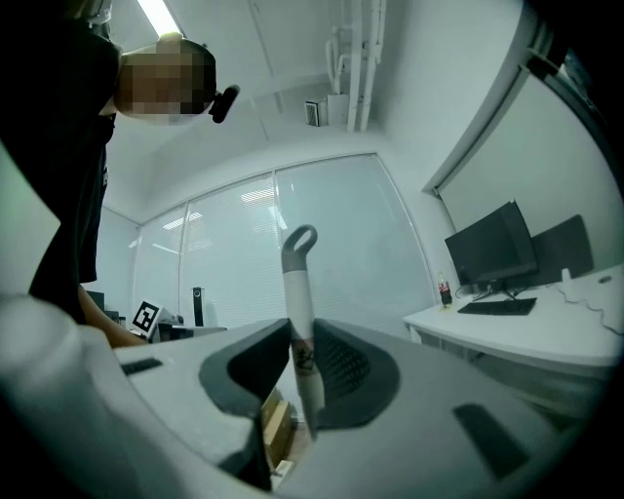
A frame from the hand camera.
### Work out which of pixel (386, 214) and the broom handle seen at (294, 283) is closer to the camera.
Going with the broom handle seen at (294, 283).

### If you stretched a string from the broom handle seen at (294, 283) straight to pixel (371, 221), how long would it be?
approx 123.8 cm

### How far back from the lens is pixel (244, 176)?
I'd say 145.3 cm.

### Pixel (339, 237) closer than 80 cm to the lens? Return a boolean.
False

